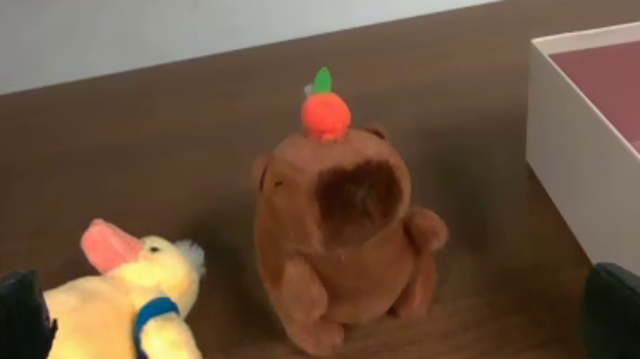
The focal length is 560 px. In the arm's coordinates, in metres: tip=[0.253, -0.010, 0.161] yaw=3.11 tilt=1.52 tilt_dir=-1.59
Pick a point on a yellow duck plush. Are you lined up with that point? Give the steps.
Yellow duck plush: pixel (129, 303)
Spot straight below the gripper: below the picture
Error right in the picture ≈ -0.112 m
Error up in the picture ≈ 0.119 m
Picture right, in the arm's axes = (cos(yaw), sin(yaw)) = (cos(3.11), sin(3.11)) = (-1.000, 0.032)
Picture up, in the arm's axes = (-sin(yaw), cos(yaw)) = (-0.032, -1.000)
Move = error right × picture right + error up × picture up = -0.112 × (-1.000, 0.032) + 0.119 × (-0.032, -1.000) = (0.108, -0.123) m
Target = tip + move = (0.253, -0.010) + (0.108, -0.123) = (0.361, -0.133) m
Distance to move = √(0.108² + (-0.123)²) = 0.164 m
Lined up (within 0.02 m)? 0.164 ≥ 0.02, so no
